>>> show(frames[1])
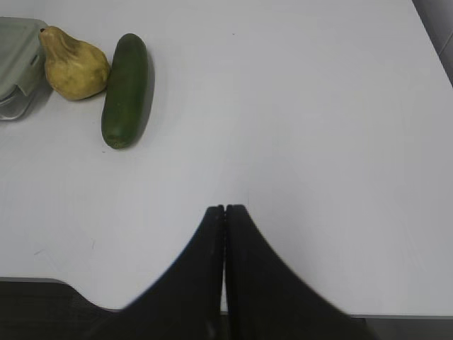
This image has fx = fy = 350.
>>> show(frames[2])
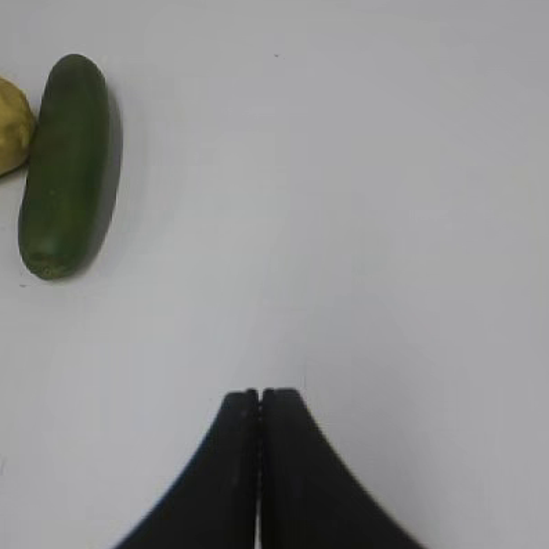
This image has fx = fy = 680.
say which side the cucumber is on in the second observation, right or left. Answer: left
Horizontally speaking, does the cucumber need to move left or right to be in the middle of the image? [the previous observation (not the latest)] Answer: right
